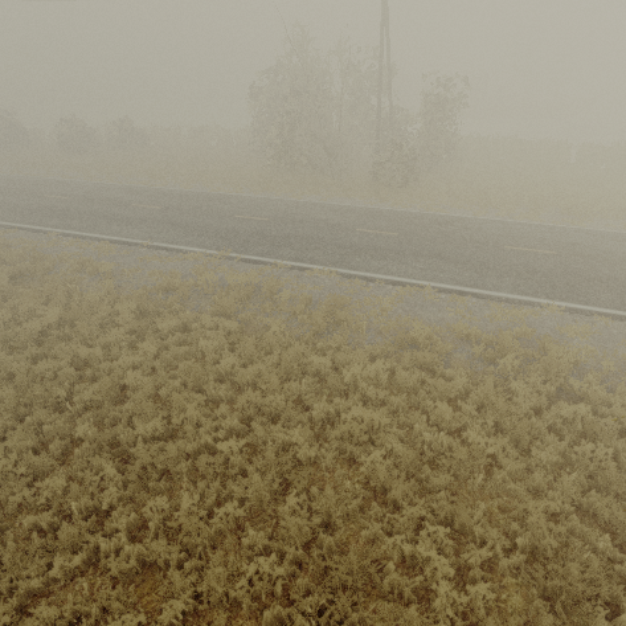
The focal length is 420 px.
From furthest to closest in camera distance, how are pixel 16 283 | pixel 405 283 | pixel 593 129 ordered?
pixel 593 129
pixel 16 283
pixel 405 283

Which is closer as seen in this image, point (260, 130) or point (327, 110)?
point (327, 110)

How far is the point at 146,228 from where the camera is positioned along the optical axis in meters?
18.7

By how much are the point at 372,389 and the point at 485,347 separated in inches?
123

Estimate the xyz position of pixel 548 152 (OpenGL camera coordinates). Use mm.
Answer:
(16040, 10903, -26804)

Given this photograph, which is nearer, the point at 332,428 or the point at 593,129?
the point at 332,428

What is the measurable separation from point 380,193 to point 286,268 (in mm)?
10075

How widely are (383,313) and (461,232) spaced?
7.01 meters

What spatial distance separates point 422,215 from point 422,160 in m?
9.40

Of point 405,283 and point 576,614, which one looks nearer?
point 576,614

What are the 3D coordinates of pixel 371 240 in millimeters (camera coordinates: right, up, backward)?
(2325, 2871, -16230)

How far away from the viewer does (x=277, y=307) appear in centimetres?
1271

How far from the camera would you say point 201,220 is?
19160 millimetres

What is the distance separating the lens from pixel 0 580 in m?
6.51

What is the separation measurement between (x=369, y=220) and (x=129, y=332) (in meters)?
10.8

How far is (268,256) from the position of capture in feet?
51.3

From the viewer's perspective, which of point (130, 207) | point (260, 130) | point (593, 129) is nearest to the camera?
point (130, 207)

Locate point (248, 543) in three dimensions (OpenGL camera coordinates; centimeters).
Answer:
(-93, -344, -669)

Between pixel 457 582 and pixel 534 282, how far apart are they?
9.53 m

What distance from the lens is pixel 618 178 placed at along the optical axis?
23.2 m

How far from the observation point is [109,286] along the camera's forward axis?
14562 mm

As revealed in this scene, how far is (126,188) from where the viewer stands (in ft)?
81.3

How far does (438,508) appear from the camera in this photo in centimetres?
686
